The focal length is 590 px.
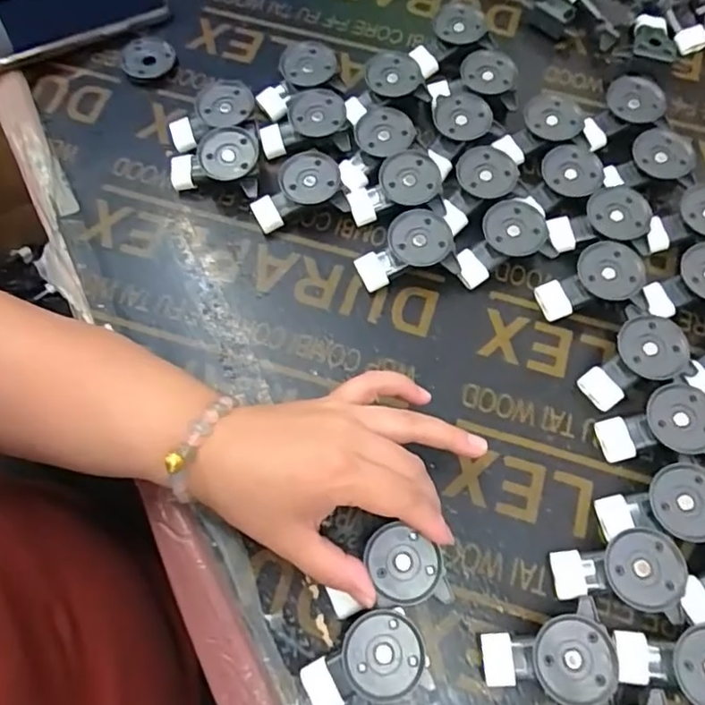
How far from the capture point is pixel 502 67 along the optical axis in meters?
0.453

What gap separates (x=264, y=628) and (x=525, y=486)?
0.582 feet

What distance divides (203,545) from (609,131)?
41.8 centimetres

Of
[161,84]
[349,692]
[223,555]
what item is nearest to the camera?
[349,692]

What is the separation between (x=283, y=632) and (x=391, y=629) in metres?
0.066

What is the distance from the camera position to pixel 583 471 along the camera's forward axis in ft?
1.226

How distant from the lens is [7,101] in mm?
470

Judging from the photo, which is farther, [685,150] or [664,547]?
[685,150]

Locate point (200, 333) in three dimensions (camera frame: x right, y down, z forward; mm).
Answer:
(-104, -13, 405)

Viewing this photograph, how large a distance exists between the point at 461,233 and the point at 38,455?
12.39 inches

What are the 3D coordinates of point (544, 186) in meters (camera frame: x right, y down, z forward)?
(0.139, -0.120, 0.430)

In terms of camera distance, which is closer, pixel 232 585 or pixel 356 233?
pixel 232 585

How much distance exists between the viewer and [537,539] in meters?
0.357

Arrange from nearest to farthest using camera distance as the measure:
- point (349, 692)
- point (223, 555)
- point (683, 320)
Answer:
1. point (349, 692)
2. point (223, 555)
3. point (683, 320)

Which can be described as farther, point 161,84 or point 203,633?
point 161,84

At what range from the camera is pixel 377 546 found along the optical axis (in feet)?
1.084

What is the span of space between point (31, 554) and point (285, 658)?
0.153m

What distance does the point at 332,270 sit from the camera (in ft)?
1.382

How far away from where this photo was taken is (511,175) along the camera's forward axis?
1.388ft

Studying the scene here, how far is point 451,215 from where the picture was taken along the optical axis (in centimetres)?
42.4

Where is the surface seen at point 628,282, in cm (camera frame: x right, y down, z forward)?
(18.4, -4.7, 39.4)

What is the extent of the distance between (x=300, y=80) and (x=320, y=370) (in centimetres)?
23.0

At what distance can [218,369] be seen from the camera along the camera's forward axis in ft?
1.298
